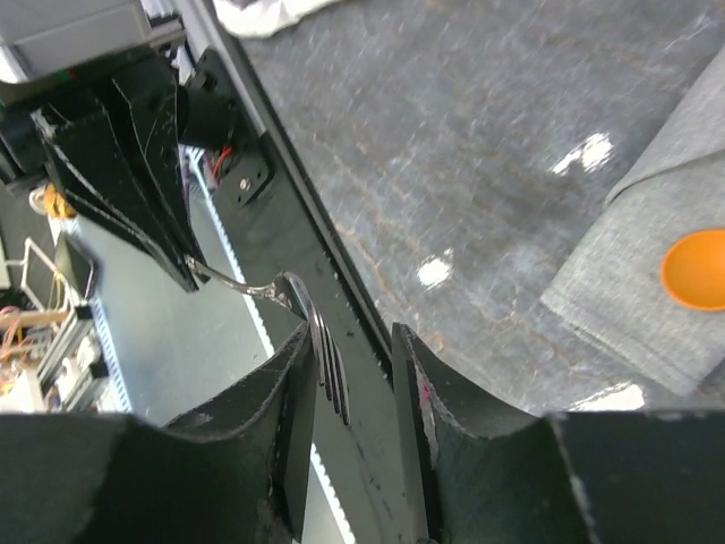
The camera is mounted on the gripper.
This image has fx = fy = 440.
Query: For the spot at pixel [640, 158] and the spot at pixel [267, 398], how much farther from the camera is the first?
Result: Approximately 16.1 centimeters.
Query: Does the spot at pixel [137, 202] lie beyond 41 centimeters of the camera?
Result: No
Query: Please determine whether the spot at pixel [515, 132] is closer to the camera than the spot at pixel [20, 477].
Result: No
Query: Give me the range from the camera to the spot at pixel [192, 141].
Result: That's 46.3 centimeters.
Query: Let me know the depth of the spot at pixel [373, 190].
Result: Looks like 38.6 centimeters.
